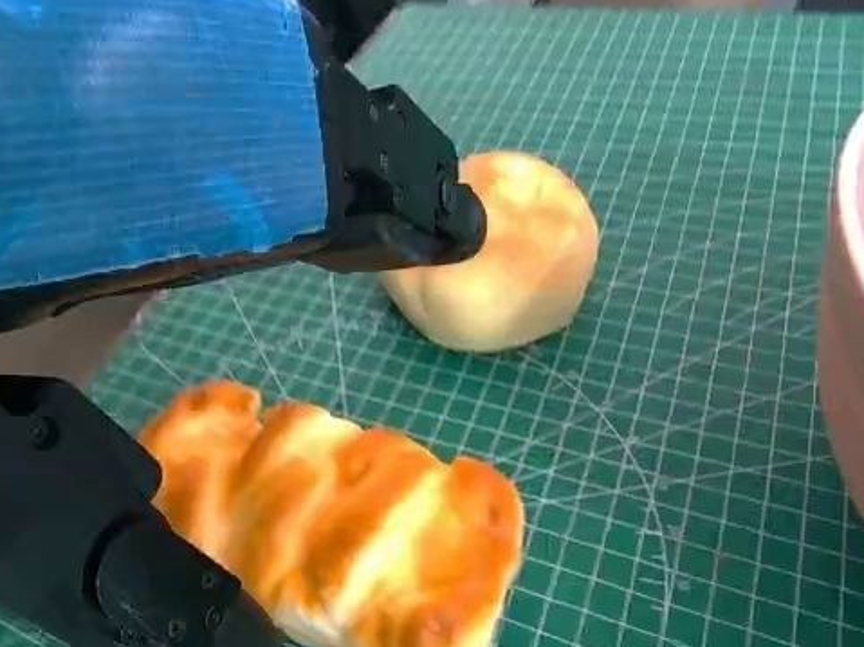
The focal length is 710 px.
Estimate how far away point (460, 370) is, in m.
0.247
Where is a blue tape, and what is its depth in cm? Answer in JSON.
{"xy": [47, 69], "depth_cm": 5.8}
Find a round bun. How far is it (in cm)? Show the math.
Pixel: (507, 296)
Edges: (442, 345), (564, 173)
Size in the image = sqrt((564 - 442)^2 + (345 - 173)^2) = 211 px
Actual size ≈ 7.2 cm
Distance = focal length * actual size / size in the image = 710 * 7.2 / 211 = 24.2 cm
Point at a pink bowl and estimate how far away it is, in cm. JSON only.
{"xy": [861, 350], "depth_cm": 12.3}
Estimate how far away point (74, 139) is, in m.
0.061
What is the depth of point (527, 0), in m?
1.816
